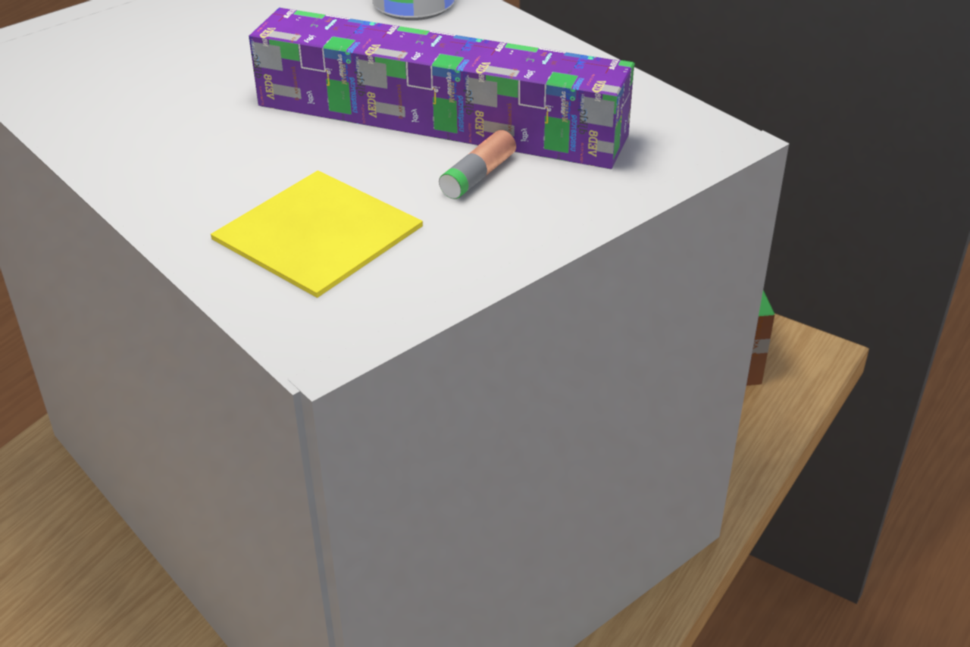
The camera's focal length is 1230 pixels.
Input: What distance separates the tile at pixel x=317, y=232 from the camera? Roughly is fine.
Output: 586mm
Input: Which of the two, the spot at x=873, y=532 or the spot at x=605, y=151, is further from the camera?
Output: the spot at x=873, y=532
Input: does the spot at x=556, y=629 sit closer to the lens than the spot at x=392, y=35 does
Answer yes or no.
Output: no
Input: What depth would a depth sensor at the camera report for the battery at pixel x=477, y=164? Roughly is fine.
Output: 615mm
Input: How much distance separates the camera from the box at pixel x=444, y=85? Roughly is fine.
Output: 635mm
Input: If I'm looking through this camera, how far away is the spot at x=219, y=133? Roughly is fine.
Output: 663mm
